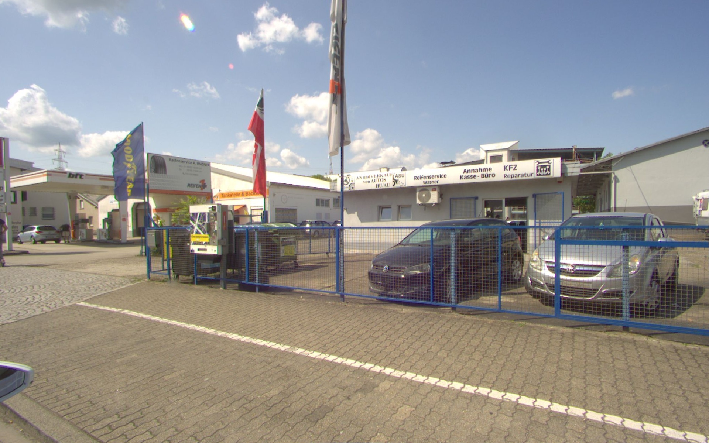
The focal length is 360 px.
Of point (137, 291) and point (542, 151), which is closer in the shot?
point (137, 291)

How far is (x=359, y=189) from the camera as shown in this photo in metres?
16.1

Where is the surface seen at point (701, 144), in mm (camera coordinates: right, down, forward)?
(23963, -5544, 25072)

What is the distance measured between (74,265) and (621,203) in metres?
33.7

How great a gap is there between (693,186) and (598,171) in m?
7.51

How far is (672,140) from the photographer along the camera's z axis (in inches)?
1007

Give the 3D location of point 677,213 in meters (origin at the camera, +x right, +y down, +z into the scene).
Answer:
(22.98, -0.98, 25.86)

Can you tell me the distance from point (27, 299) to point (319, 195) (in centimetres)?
2898

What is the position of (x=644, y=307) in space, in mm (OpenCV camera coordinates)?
(4014, 1053, 5025)

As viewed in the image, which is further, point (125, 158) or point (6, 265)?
point (125, 158)

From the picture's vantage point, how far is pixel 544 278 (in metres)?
5.58

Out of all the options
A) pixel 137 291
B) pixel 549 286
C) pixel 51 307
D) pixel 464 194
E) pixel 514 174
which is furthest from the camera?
pixel 464 194

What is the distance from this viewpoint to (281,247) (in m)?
11.3

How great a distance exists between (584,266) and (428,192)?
967 cm

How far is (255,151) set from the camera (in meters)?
12.8

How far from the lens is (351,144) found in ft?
20.8

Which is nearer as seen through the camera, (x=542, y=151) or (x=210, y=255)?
(x=210, y=255)

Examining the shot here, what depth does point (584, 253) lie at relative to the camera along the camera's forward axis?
526cm

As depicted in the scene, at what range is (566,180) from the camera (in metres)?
12.6

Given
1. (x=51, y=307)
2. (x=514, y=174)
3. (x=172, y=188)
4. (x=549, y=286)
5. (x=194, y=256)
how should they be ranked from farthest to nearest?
(x=514, y=174) > (x=172, y=188) > (x=194, y=256) > (x=51, y=307) > (x=549, y=286)

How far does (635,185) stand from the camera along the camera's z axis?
27.1m

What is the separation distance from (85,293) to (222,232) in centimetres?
319

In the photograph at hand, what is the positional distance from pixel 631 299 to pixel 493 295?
2.58 m
